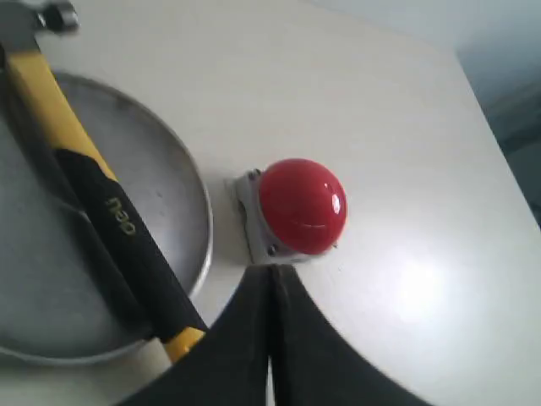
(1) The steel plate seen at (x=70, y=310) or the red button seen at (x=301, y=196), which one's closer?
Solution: The steel plate.
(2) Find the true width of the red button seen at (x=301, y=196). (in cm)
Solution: 8 cm.
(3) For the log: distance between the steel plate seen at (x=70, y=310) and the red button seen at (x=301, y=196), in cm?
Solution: 19 cm.
